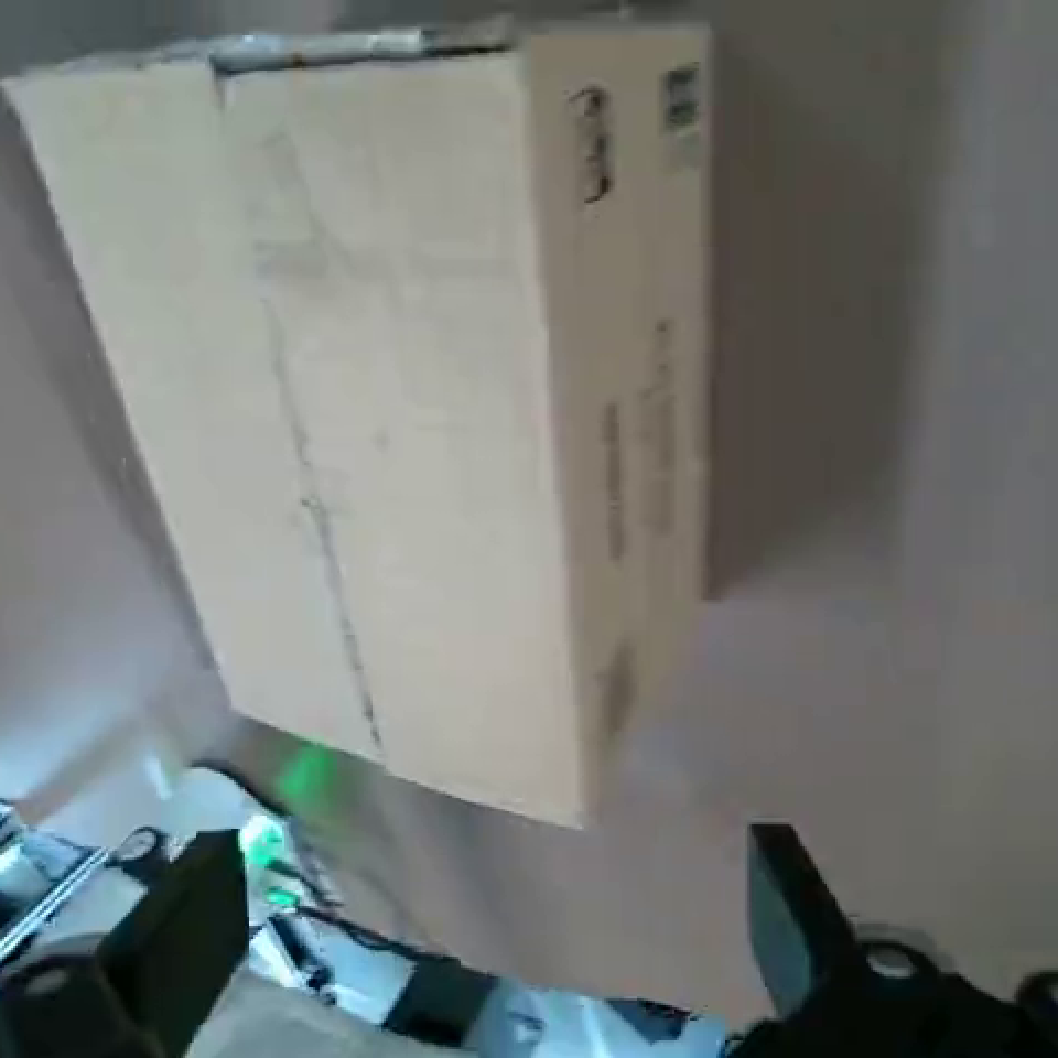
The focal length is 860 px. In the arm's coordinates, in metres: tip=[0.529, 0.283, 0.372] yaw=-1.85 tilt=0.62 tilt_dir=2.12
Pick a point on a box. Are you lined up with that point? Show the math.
Box: pixel (395, 287)
Where the gripper would land if lowered vertically: (848, 295)
Gap right in the picture ≈ -0.131 m
Gap up in the picture ≈ 0.041 m
Picture right, in the arm's axes = (cos(yaw), sin(yaw)) = (cos(-1.85), sin(-1.85)) = (-0.276, -0.961)
Picture up, in the arm's axes = (-sin(yaw), cos(yaw)) = (0.961, -0.276)
Move = gap right * picture right + gap up * picture up = -0.131 * (-0.276, -0.961) + 0.041 * (0.961, -0.276) = (0.076, 0.115) m
Target = tip + move = (0.529, 0.283) + (0.076, 0.115) = (0.605, 0.398) m
Length of the move = sqrt(0.076^2 + 0.115^2) = 0.138 m
Lined up (within 0.02 m)? 0.138 >= 0.02, so no
